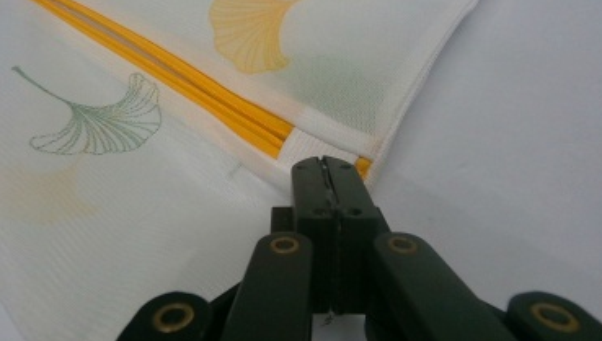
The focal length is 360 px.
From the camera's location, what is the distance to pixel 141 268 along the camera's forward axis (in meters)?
0.10

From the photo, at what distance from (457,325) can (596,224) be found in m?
0.07

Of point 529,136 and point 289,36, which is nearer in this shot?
point 529,136

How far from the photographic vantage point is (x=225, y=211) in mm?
98

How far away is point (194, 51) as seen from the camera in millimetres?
144

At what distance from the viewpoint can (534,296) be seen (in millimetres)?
57

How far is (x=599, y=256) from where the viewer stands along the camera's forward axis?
9.2 centimetres

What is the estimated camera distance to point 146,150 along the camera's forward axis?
4.46 inches

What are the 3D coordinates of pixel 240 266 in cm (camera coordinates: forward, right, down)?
(9.0, -1.6, 2.5)

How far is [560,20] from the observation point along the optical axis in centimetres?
12.1

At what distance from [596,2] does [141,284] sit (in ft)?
0.56

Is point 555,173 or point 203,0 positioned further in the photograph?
point 203,0

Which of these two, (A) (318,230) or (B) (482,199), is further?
(B) (482,199)

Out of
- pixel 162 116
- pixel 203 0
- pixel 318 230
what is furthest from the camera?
pixel 203 0

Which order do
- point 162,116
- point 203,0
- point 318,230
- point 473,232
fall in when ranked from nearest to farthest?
point 318,230, point 473,232, point 162,116, point 203,0

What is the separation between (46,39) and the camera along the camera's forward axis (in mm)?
164

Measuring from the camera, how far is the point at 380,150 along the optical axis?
0.367ft

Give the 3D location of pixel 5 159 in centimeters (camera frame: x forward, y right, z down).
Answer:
(14.1, -12.1, -0.5)

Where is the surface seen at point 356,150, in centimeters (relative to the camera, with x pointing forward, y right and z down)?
(11.4, 1.8, -0.6)

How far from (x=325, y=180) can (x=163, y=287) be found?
5.1 centimetres

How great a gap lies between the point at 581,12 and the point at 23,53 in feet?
0.76
